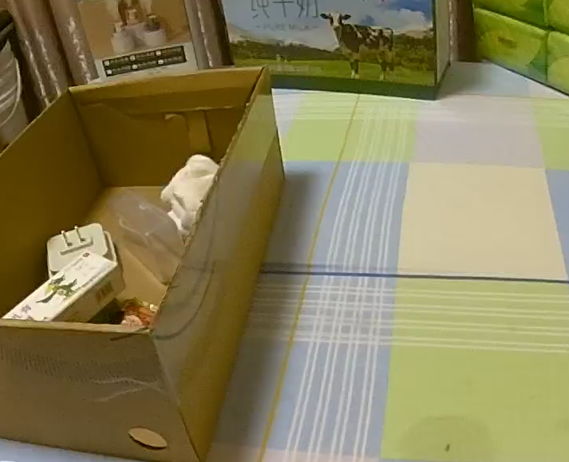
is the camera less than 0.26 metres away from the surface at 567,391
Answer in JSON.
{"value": false}
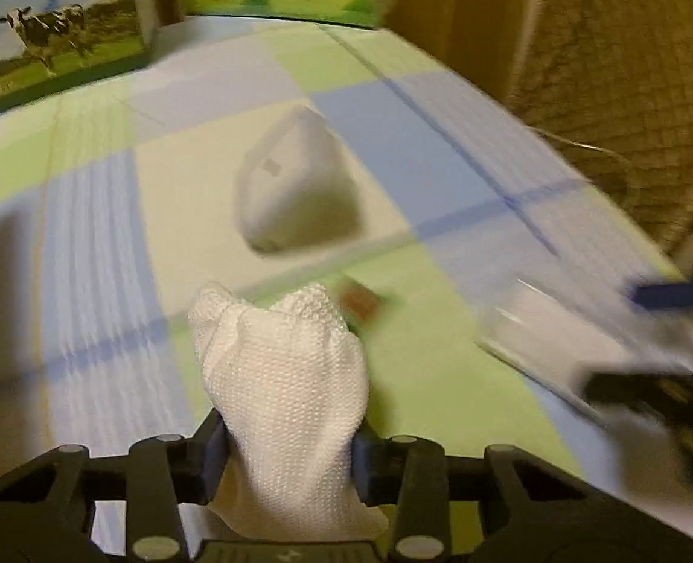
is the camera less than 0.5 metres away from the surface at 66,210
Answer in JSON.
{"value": true}
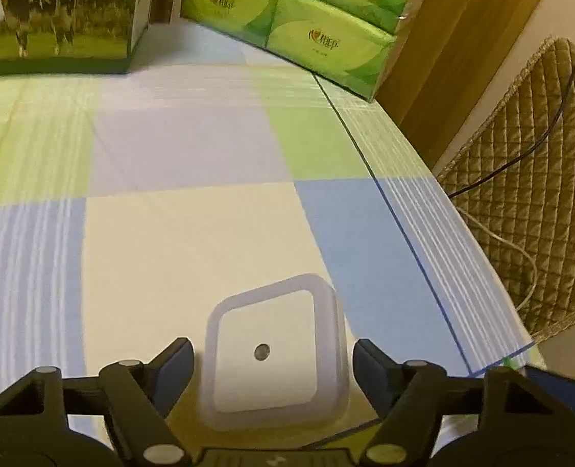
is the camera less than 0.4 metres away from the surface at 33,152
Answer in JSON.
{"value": true}
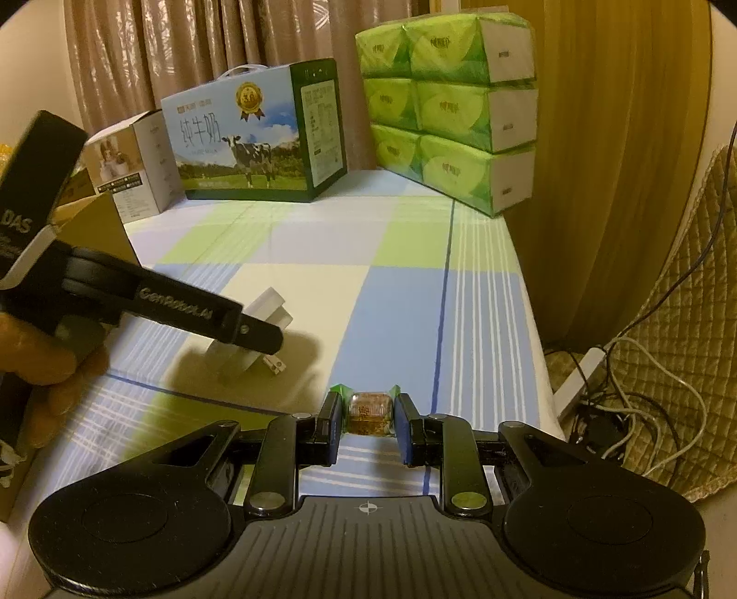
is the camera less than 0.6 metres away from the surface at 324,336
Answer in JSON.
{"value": true}
